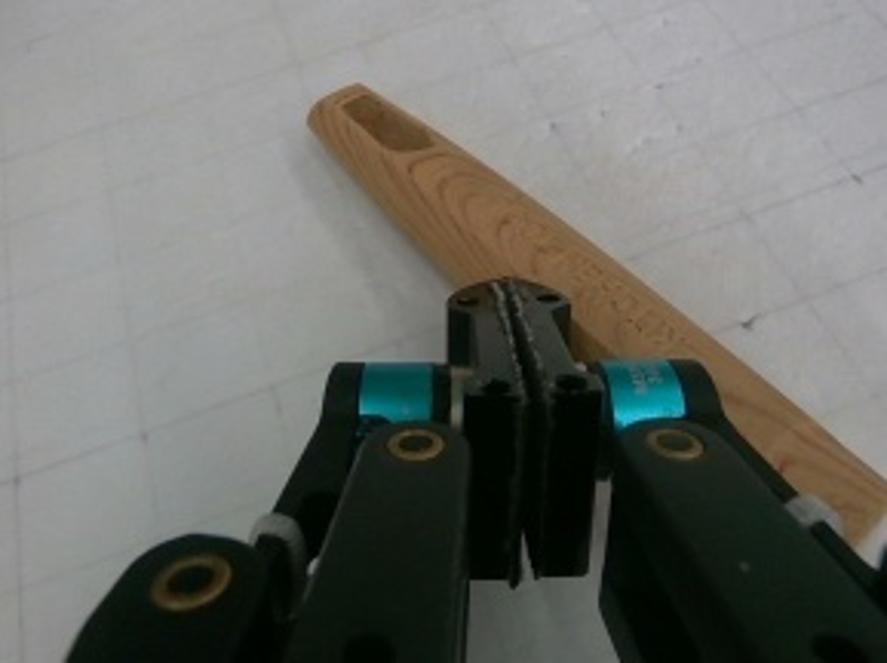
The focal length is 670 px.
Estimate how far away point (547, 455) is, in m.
0.074
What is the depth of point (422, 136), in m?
0.137
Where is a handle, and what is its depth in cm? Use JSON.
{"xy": [474, 207], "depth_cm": 11.0}
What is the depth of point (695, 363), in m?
0.079
